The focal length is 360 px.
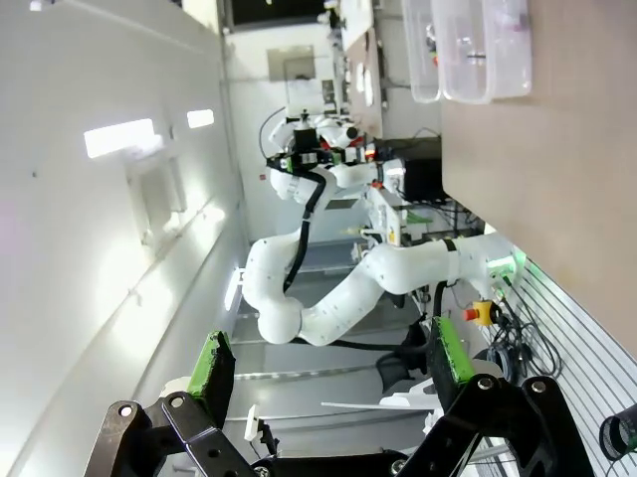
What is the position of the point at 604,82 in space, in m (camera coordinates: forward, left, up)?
(0.330, -0.375, 0.214)

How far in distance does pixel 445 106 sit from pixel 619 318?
0.742 m

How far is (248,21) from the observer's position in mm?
4074

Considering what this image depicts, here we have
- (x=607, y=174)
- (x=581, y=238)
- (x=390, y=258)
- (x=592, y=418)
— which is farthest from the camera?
(x=390, y=258)

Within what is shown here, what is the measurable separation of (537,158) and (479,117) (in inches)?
9.37

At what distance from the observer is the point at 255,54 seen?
13.989 ft

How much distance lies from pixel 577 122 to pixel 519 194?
0.222 metres

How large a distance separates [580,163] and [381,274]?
53.9 centimetres

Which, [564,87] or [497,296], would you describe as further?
[497,296]

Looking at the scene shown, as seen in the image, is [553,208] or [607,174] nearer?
[607,174]

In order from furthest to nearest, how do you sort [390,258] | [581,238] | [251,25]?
[251,25]
[390,258]
[581,238]

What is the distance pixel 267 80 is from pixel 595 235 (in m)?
4.681

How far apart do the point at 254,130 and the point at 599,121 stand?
15.446 ft

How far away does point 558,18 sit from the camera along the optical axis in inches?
14.88

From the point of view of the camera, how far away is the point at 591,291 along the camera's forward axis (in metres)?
0.423

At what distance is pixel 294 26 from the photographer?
13.493ft

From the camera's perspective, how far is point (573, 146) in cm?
43.0

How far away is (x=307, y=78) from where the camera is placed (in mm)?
4403

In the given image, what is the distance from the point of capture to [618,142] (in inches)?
13.06

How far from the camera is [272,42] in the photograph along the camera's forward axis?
4.196 m

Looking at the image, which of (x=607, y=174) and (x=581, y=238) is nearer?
(x=607, y=174)

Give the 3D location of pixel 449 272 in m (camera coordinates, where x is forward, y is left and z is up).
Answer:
(0.899, -0.340, -0.071)

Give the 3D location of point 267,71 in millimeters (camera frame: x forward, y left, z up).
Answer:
(4358, 685, 2309)
